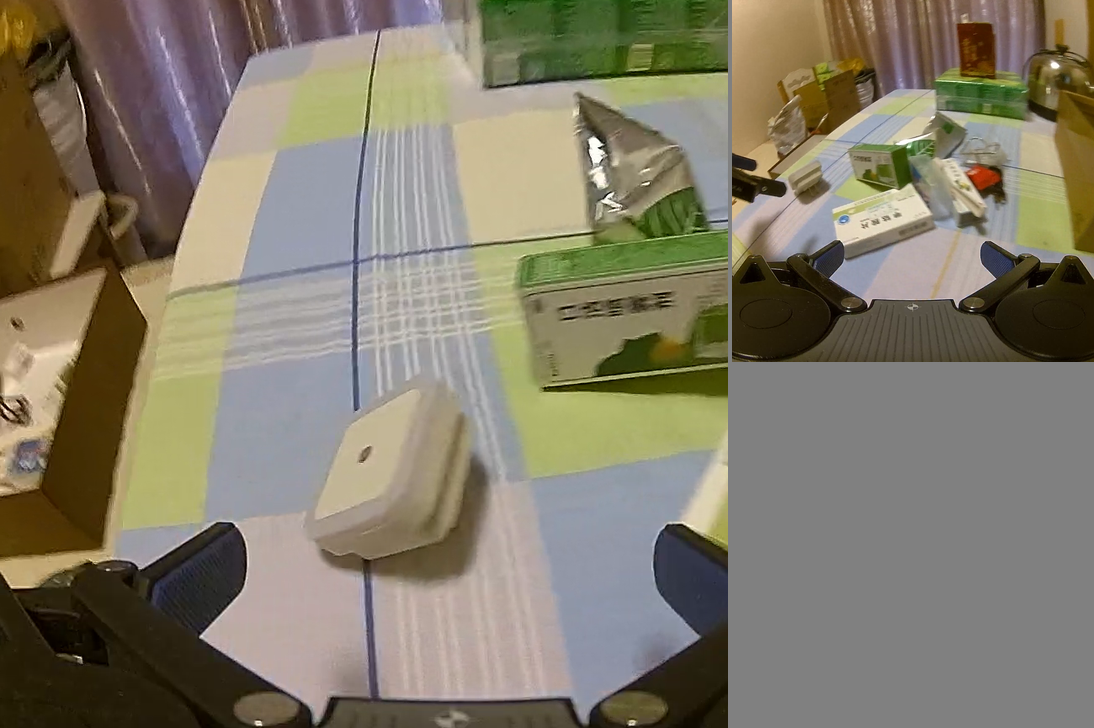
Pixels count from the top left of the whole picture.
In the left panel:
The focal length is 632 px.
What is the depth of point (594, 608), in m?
0.226
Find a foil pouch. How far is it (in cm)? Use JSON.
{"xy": [632, 171], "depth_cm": 35.7}
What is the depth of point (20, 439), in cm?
64.9
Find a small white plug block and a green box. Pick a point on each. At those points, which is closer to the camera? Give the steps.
Small white plug block: pixel (392, 480), depth ≈ 21.1 cm
Green box: pixel (647, 309), depth ≈ 25.8 cm
Depths: 21.1 < 25.8
Answer: small white plug block
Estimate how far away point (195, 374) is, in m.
0.334
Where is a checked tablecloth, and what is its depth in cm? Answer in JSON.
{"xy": [294, 311], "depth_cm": 35.9}
